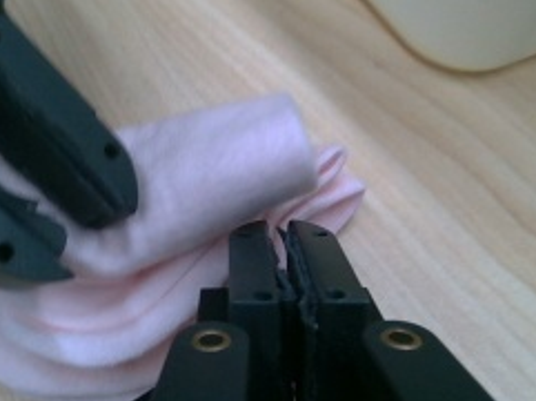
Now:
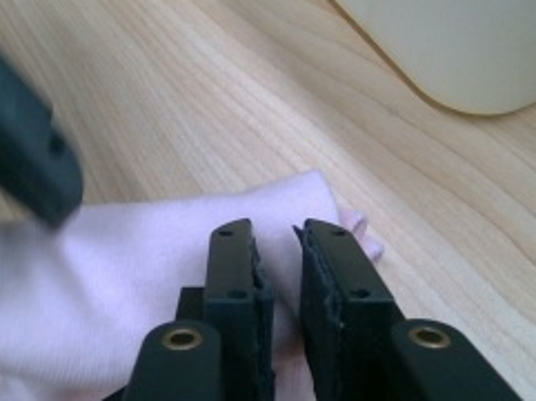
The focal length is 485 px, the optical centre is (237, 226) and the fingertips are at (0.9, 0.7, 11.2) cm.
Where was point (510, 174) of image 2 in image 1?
[492, 130]
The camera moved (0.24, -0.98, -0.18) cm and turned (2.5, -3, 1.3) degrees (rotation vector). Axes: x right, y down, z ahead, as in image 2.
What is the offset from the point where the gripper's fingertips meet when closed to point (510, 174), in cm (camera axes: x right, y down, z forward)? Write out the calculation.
Same point in image 1: (492, 130)
Lens distortion: small
With the camera's turn undone = (492, 130) rotated by (-2.5, 3, -1.3) degrees = (521, 143)
Parallax in y = 143 - 174 = -31 px
Pixels from centre = 143 - 226 = -83 px
Depth = (focal length × move down - pixels from centre × move ahead) / parallax = (485 × (-0.98) - (-83) × (-0.18)) / (-31) = (-475.3 - 14.94) / (-31) = -490.24 / (-31) = 15.8 cm
Right of the camera = (x - centre x) × depth / focal length = (510 - 237) × 15.8 / 485 = 8.9 cm
Down from the camera = (y - centre y) × depth / focal length = (174 - 226) × 15.8 / 485 = -1.7 cm
Offset = (right, down, depth) - fingertips = (8.9, -1.7, 15.8) - (0.9, 0.7, 11.2) = (8.0, -2.4, 4.6) cm
Between the fingers? no
